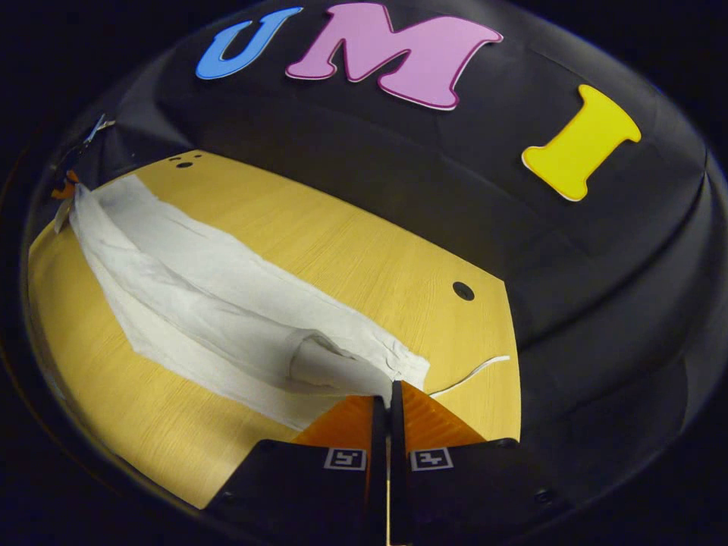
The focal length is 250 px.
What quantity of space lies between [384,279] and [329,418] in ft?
1.08

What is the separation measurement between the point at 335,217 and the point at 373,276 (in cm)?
20.1

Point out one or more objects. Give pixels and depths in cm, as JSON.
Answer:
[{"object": "thin drawstring", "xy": [474, 372], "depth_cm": 29.6}]

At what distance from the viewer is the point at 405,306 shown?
1.209ft

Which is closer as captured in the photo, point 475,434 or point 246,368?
point 475,434

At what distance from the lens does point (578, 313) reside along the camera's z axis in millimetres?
418

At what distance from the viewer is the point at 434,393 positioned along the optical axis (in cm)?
25.5

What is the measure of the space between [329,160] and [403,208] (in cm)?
20.8

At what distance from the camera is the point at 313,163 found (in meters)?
0.50

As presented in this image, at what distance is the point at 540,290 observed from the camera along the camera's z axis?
51.0cm

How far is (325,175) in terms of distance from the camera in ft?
1.70

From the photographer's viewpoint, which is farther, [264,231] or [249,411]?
[264,231]

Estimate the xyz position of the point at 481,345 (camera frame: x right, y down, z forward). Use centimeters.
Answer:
(19.1, 13.4, 34.7)

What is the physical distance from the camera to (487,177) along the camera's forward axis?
0.39 meters

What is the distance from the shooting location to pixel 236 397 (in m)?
0.17

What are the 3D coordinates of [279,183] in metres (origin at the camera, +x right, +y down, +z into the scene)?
(-0.222, -0.263, 0.564)

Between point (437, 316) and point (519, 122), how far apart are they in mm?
416

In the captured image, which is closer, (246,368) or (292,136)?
(246,368)
